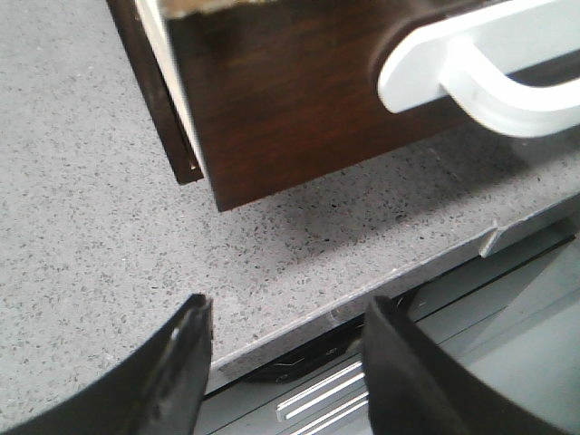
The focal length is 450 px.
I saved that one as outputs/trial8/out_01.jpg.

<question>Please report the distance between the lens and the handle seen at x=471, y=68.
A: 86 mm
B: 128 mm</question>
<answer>B</answer>
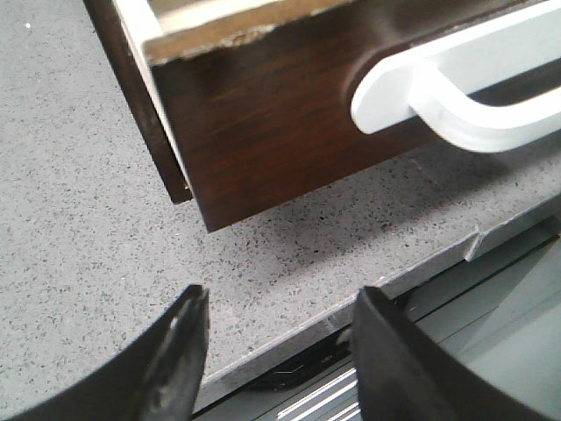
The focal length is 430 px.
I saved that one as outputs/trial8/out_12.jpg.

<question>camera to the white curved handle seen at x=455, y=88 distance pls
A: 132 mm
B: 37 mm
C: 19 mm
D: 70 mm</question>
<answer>A</answer>
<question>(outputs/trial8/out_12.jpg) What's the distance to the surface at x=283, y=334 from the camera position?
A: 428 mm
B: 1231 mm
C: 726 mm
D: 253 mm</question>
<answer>D</answer>
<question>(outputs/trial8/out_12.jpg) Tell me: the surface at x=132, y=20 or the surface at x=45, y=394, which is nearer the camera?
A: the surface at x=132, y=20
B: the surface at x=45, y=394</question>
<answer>A</answer>
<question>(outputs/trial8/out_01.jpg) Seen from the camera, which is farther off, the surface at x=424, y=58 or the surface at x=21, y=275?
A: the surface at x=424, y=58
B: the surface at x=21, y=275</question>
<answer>B</answer>
